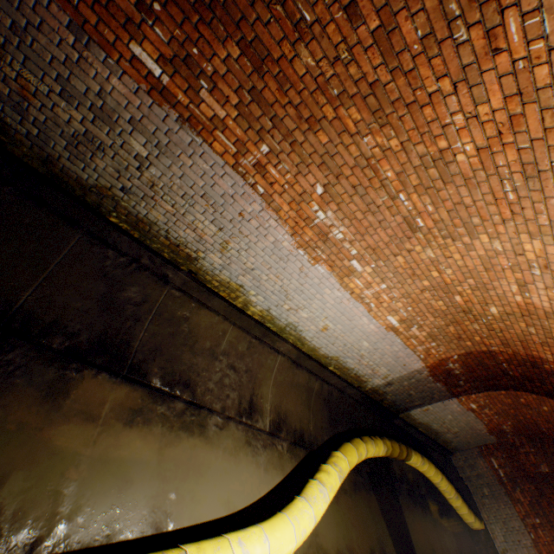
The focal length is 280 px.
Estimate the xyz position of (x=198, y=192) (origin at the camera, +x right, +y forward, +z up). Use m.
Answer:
(-0.95, 3.37, 1.03)

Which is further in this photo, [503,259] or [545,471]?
[545,471]

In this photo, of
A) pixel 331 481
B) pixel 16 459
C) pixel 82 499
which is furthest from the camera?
pixel 331 481

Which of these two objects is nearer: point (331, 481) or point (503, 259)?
point (503, 259)

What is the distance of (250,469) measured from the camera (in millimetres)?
4059

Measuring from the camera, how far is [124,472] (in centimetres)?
287

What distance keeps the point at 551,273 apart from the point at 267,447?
4.54m

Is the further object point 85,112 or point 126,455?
point 126,455

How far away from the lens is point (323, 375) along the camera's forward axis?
612 centimetres

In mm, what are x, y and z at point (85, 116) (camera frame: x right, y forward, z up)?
(-1937, 2799, 1622)

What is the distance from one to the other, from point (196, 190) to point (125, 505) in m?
3.39

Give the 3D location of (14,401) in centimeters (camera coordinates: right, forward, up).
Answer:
(-239, 252, -113)

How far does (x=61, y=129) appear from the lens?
2.87 m

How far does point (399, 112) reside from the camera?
2.46m

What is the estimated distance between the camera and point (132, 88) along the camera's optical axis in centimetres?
265

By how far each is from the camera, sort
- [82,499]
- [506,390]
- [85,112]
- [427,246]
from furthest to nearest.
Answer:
[506,390] → [427,246] → [85,112] → [82,499]

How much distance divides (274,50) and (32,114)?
248cm

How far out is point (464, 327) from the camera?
5.05m

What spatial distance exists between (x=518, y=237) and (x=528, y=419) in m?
8.23

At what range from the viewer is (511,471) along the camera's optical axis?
9.34 meters

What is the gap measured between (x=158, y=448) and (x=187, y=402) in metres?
0.65

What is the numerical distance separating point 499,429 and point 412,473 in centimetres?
344

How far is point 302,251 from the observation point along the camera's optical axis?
399 cm
